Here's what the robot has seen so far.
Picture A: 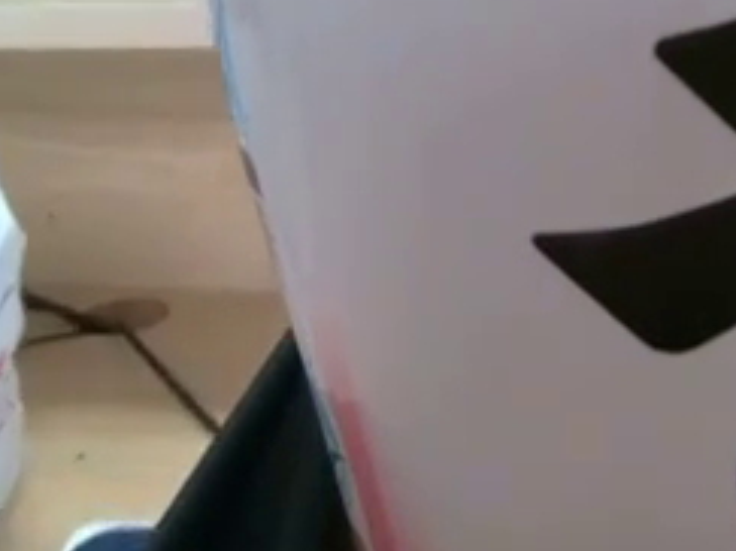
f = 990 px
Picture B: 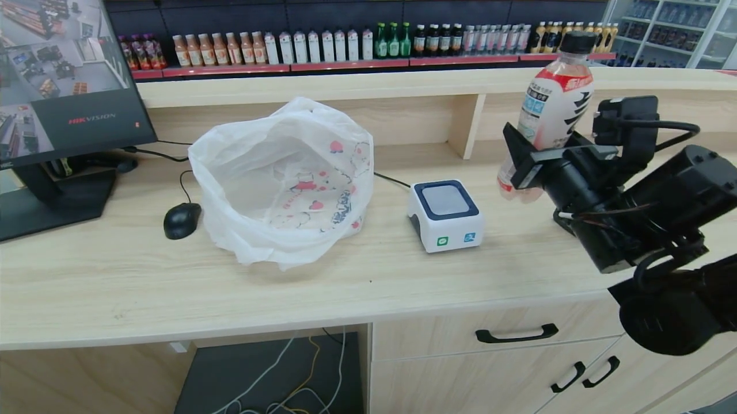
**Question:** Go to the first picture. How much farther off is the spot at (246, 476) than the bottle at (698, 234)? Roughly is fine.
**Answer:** 38 millimeters

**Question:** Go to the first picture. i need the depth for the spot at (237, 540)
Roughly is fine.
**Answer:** 89 millimeters

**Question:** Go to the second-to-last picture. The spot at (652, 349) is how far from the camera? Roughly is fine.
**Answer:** 59 millimeters

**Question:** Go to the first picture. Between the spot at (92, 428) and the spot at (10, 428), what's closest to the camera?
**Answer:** the spot at (10, 428)

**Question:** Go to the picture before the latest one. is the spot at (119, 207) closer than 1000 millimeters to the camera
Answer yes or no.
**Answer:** yes

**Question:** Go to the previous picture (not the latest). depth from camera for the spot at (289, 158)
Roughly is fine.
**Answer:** 65 millimeters

